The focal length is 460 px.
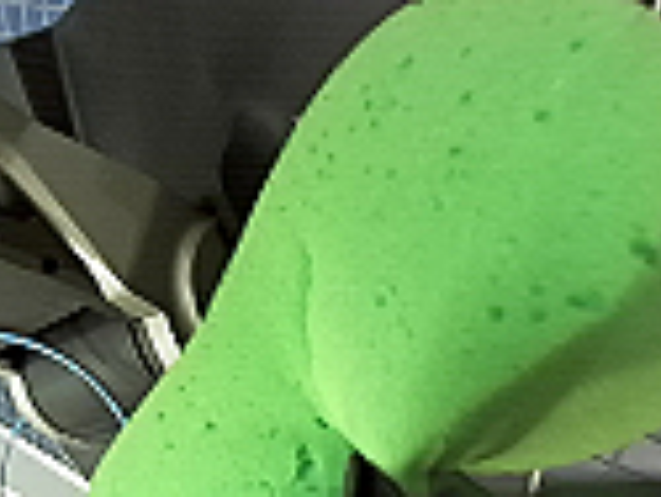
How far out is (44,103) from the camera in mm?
393

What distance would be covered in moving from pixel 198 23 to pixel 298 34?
87 mm

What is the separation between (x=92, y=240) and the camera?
8.17 inches

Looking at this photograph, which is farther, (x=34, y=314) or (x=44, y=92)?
(x=44, y=92)

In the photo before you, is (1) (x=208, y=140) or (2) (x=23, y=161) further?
(1) (x=208, y=140)

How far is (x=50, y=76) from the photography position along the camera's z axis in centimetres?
40.3

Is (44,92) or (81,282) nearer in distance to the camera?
(81,282)

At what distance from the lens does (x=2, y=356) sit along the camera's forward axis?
0.886ft

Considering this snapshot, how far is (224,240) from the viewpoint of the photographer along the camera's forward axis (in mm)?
268

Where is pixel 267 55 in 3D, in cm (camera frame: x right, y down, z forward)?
(-3.9, -11.8, 28.1)

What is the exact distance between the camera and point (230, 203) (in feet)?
0.860

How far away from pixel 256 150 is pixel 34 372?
194 mm

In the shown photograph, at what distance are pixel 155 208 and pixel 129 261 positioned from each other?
0.120 ft

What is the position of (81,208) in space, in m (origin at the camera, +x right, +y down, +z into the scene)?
(-0.116, -0.019, 0.209)

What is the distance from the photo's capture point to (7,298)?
0.706 ft

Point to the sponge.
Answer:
(494,240)

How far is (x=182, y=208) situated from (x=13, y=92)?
264mm

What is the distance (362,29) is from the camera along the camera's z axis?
250 millimetres
